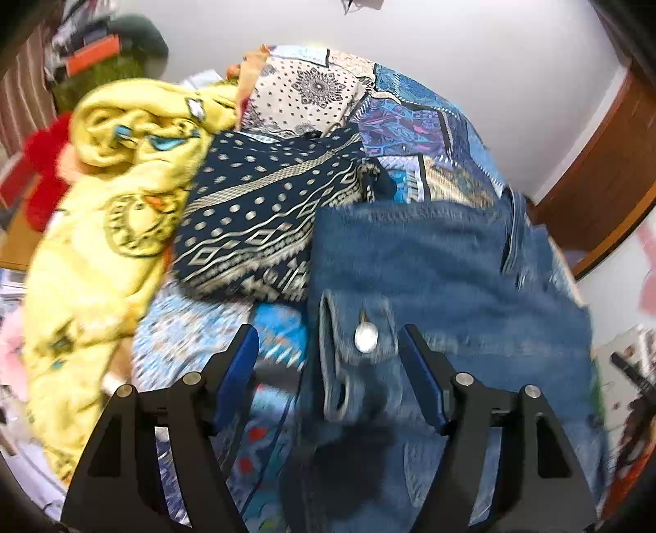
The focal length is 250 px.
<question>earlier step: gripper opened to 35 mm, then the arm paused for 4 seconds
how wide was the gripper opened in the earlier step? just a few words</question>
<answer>opened to 35 mm</answer>
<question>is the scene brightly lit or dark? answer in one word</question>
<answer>bright</answer>
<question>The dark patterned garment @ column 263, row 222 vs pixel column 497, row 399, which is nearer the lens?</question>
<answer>Pixel column 497, row 399.</answer>
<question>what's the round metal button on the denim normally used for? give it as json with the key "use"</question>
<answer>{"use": "fastening the garment closed"}</answer>
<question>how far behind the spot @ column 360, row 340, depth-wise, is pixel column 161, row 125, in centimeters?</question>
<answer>6.3 centimeters.</answer>
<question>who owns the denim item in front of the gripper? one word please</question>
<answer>unknown</answer>
